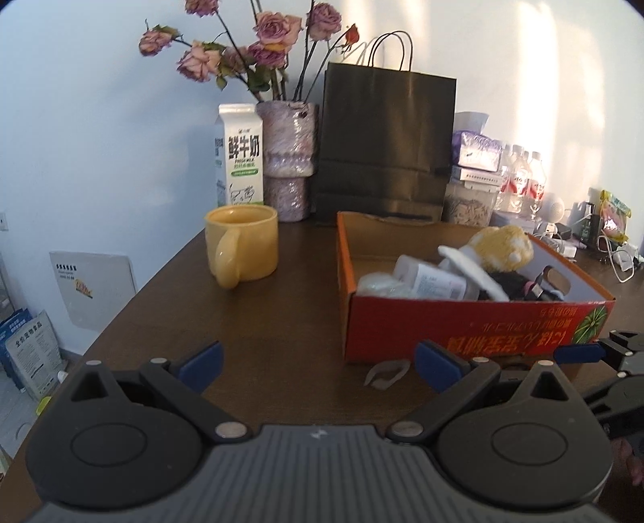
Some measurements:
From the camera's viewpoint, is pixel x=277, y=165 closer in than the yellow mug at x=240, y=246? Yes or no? No
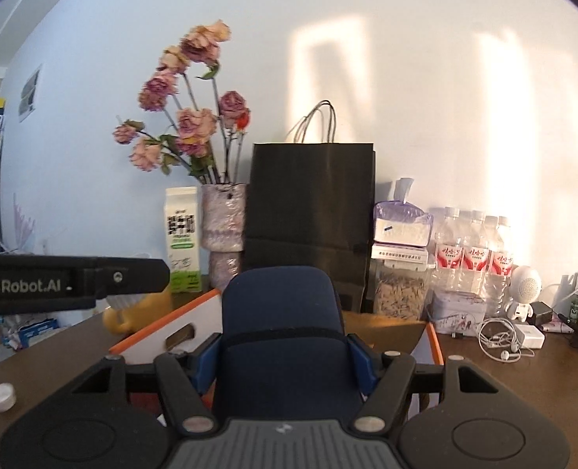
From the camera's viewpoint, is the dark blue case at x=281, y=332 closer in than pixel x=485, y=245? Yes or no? Yes
